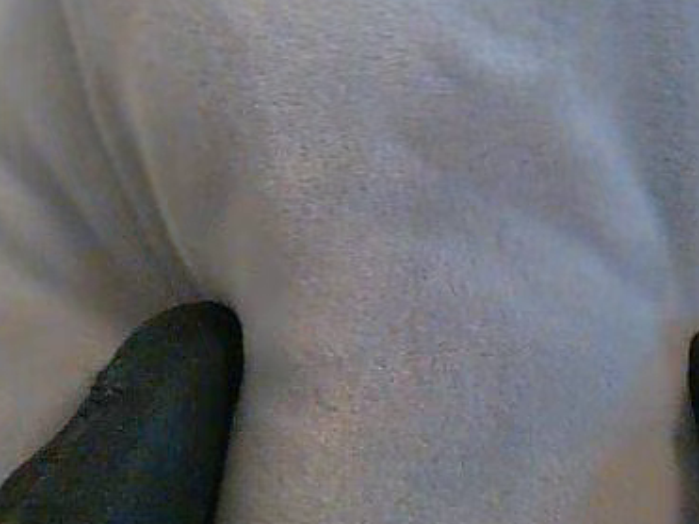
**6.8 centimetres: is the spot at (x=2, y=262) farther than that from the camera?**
yes

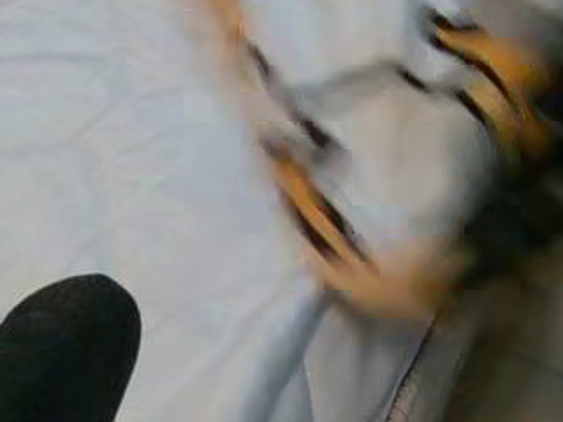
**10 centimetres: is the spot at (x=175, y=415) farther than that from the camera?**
yes

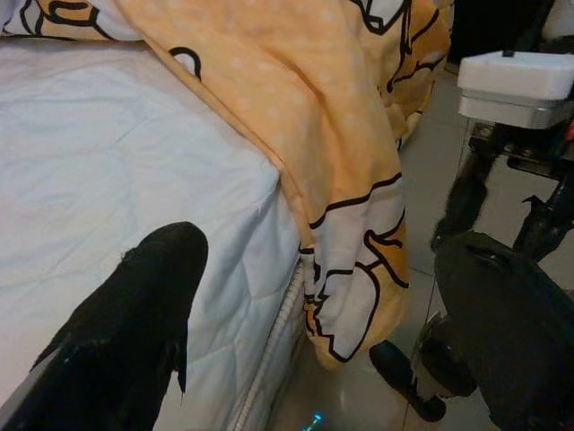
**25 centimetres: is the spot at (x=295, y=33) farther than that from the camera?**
yes

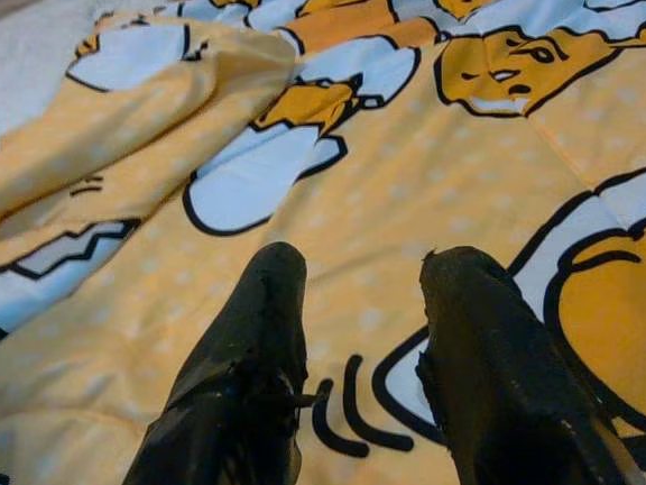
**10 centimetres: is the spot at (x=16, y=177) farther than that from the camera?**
yes

